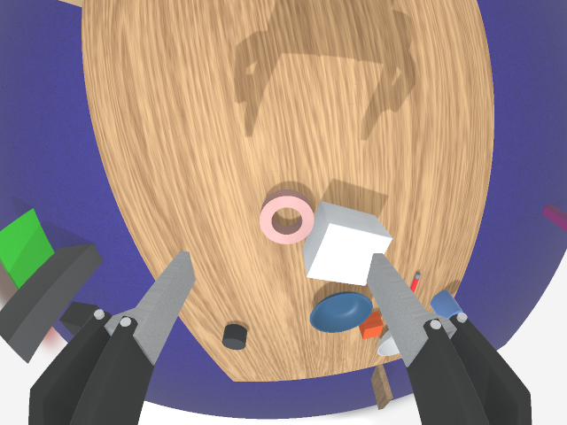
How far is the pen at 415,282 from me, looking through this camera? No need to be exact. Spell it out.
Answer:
twenty-nine centimetres
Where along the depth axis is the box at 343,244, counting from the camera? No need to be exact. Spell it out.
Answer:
twenty centimetres
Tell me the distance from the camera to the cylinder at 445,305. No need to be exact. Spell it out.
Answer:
twenty-nine centimetres
